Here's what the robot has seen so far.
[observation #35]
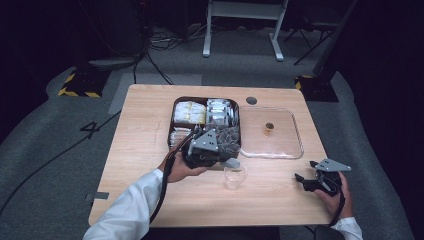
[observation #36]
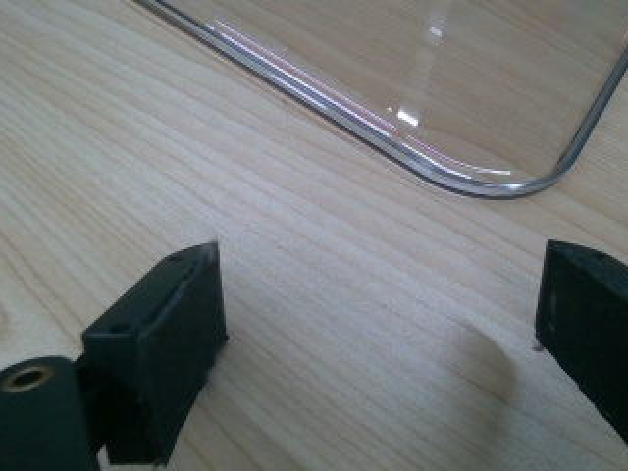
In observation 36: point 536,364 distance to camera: 10.5 cm.
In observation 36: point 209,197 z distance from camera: 12.4 cm.
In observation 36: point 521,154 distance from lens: 14.4 cm.
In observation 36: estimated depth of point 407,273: 11.6 cm.
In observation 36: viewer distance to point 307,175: 13.1 cm.
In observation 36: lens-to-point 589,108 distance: 16.1 cm.
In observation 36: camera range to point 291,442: 9.3 cm.
